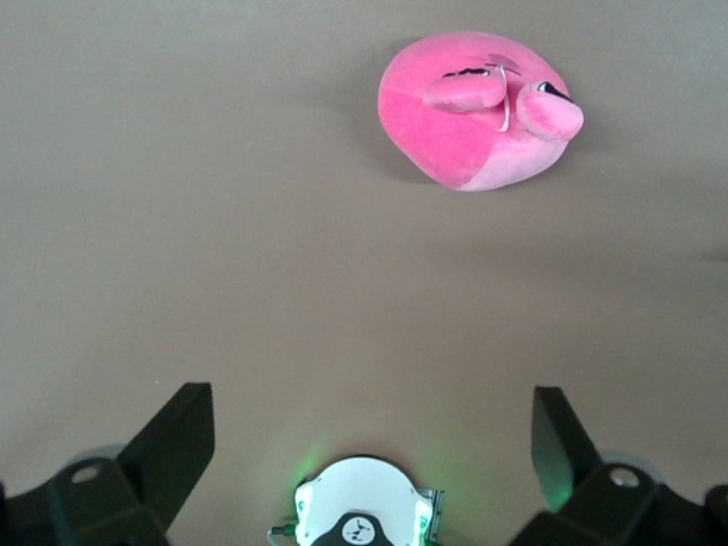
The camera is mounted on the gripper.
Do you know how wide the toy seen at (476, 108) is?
170 mm
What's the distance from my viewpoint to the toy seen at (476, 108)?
420 mm
